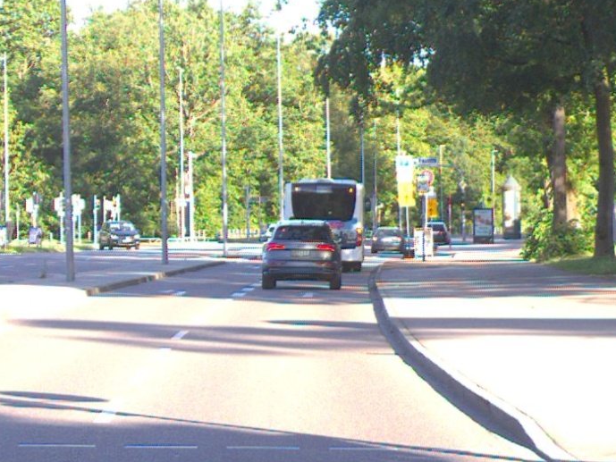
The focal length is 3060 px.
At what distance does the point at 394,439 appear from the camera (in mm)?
21767

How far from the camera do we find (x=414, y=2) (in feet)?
240

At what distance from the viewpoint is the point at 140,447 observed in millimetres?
20673

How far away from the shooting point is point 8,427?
22627mm

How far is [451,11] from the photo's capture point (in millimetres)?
71899

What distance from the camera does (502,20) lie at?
258ft

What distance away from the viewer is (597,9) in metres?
73.8

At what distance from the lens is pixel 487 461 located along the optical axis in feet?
65.1
